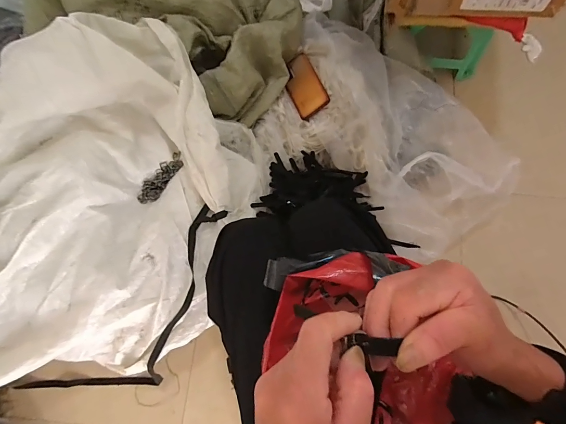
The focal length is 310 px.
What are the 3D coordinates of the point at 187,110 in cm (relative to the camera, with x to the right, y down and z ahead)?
(-17.8, -19.2, 60.2)

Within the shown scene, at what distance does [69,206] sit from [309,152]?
1.605 feet

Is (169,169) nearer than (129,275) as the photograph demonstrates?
No

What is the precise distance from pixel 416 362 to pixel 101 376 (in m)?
0.786

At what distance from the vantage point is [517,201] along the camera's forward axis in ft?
2.436

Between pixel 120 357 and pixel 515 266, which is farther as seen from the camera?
pixel 515 266

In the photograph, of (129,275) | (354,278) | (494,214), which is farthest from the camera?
(494,214)

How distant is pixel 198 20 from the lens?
2.175 ft

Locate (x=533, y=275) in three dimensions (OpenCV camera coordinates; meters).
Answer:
(0.599, 0.152, 0.712)

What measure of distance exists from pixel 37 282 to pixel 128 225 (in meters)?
0.183

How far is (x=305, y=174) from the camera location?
72.9 centimetres

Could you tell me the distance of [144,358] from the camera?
603 mm

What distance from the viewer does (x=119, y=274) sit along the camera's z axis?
603mm

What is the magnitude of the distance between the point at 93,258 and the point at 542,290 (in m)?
0.986

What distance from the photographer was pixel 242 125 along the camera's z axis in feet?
2.405

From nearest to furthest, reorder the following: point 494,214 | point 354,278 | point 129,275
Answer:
point 354,278 → point 129,275 → point 494,214

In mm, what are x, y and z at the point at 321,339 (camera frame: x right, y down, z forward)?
(21, 69, 168)

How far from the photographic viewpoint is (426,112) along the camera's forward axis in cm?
70.1

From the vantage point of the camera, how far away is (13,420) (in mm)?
692

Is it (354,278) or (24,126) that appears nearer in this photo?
(354,278)

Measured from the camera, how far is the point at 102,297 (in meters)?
0.583

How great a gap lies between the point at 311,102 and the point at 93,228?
51.6cm

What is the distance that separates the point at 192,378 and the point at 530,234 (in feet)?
2.858
